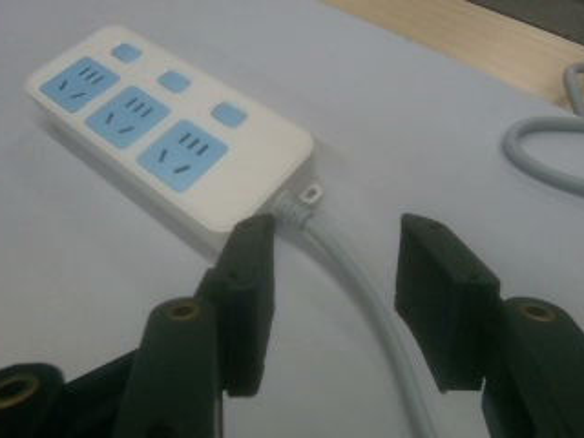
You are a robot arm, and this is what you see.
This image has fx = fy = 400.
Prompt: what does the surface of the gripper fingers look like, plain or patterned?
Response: they're plain and dark, with round brass-colored spots on them.

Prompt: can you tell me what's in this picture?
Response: a white power strip with blue outlets and a grey cord lies on a pale surface, with dark gripper fingers in front of it.

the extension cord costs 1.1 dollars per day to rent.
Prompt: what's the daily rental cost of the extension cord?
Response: it's 1.1 dollars per day.

Prompt: How far from the camera would you say point (292, 148) is (cm)? A rough figure will do. Leave out the unit.
Response: 20

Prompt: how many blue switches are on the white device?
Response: there are three of them.

Prompt: I'd like to know the distance between point (464, 90) and the strip at (163, 145). Use cm. A rough figure will do. Leave out the unit.
Response: 18

